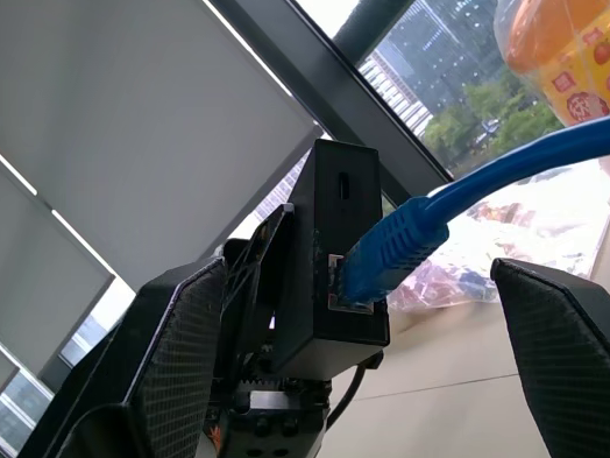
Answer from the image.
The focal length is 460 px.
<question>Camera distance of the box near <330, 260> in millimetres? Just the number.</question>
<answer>124</answer>
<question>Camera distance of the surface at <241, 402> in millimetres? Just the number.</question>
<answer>171</answer>
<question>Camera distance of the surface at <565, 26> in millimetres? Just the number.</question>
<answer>295</answer>
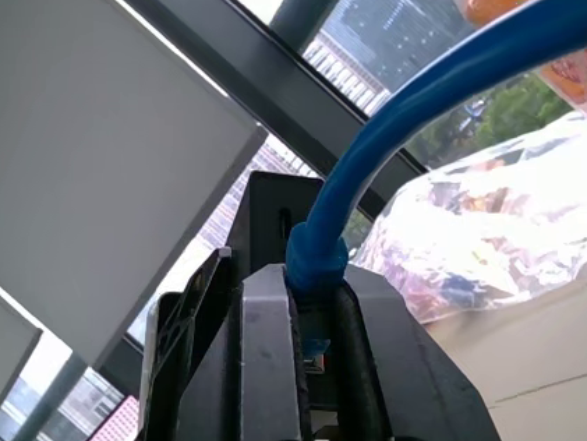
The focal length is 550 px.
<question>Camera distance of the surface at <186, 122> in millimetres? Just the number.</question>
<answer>1113</answer>
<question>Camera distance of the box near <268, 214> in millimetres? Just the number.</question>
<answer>147</answer>
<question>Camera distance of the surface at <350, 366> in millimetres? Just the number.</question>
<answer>70</answer>
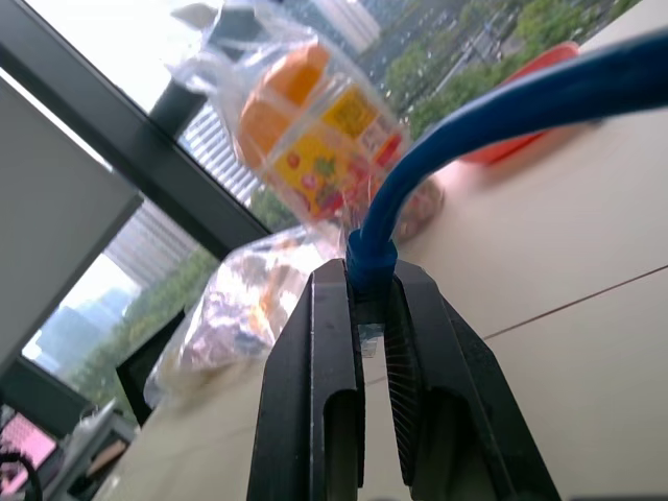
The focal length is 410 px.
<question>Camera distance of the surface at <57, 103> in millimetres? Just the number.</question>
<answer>1053</answer>
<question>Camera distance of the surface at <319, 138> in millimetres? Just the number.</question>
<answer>371</answer>
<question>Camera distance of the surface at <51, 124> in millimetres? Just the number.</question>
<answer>1012</answer>
